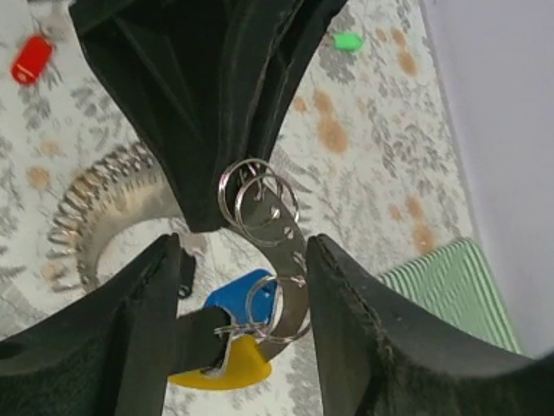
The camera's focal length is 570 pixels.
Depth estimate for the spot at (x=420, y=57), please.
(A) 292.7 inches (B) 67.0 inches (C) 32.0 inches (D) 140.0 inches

(C) 32.0 inches

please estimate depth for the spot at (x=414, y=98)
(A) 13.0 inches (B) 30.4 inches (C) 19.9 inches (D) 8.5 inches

(B) 30.4 inches

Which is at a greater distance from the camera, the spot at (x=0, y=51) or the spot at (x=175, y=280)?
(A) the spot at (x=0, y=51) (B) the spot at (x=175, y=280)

(A) the spot at (x=0, y=51)

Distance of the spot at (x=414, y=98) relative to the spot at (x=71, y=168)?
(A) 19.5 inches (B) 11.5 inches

(A) 19.5 inches

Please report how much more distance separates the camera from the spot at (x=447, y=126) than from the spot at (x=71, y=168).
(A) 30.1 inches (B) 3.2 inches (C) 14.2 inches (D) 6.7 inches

(C) 14.2 inches

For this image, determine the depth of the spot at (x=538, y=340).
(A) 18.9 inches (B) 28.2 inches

(B) 28.2 inches

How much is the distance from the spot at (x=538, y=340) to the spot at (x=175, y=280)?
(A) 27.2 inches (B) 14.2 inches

(A) 27.2 inches

